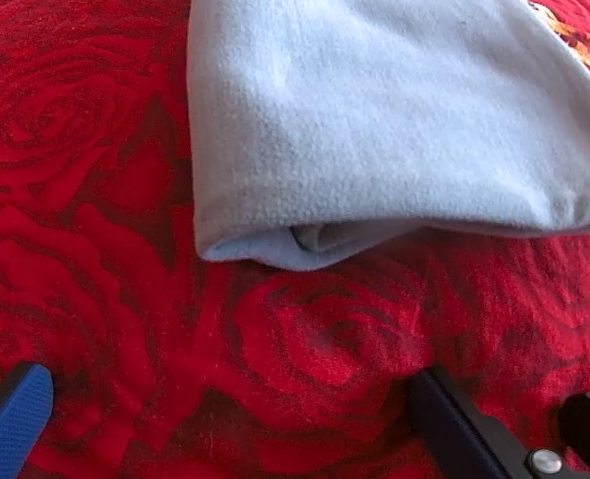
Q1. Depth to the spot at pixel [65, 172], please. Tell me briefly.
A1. I'd say 12.1 centimeters.

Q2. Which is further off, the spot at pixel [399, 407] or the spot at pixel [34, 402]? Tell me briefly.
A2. The spot at pixel [399, 407] is more distant.

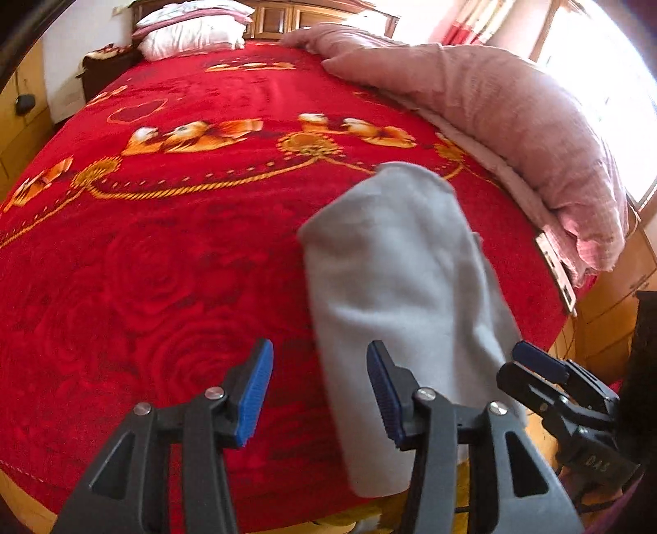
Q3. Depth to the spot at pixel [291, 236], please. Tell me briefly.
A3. I'd say 20.4 centimeters.

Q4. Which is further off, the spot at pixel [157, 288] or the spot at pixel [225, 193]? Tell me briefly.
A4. The spot at pixel [225, 193] is more distant.

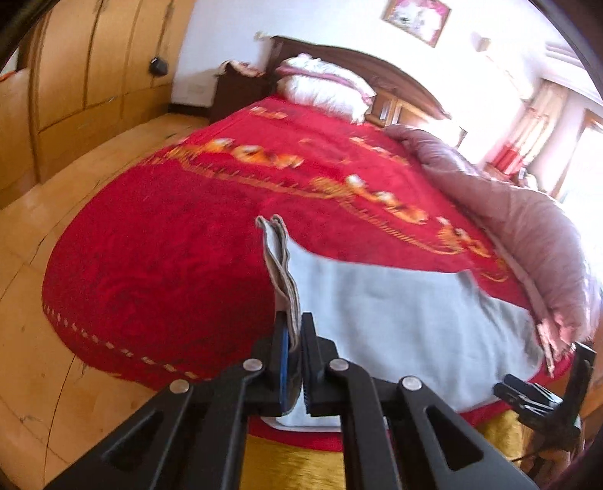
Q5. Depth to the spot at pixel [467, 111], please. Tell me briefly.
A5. I'd say 177.9 centimeters.

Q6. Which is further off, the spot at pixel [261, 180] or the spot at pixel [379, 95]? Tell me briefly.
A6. The spot at pixel [379, 95] is more distant.

